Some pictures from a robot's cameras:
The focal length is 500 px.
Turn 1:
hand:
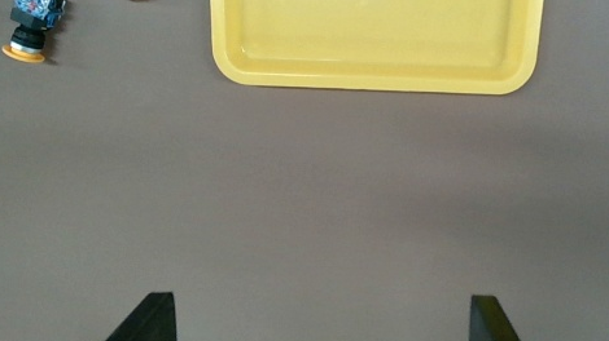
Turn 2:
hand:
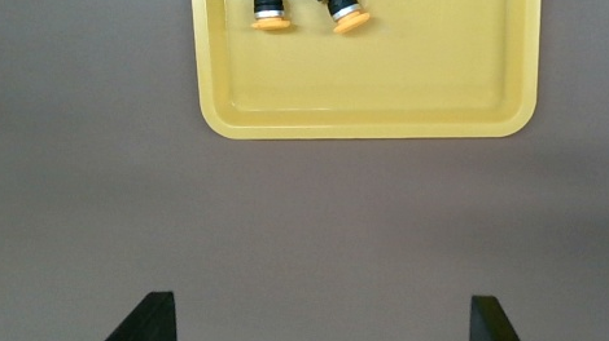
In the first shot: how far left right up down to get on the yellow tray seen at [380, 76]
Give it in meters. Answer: Right 0.035 m, up 0.067 m
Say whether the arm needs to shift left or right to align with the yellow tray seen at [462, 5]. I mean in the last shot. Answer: Right
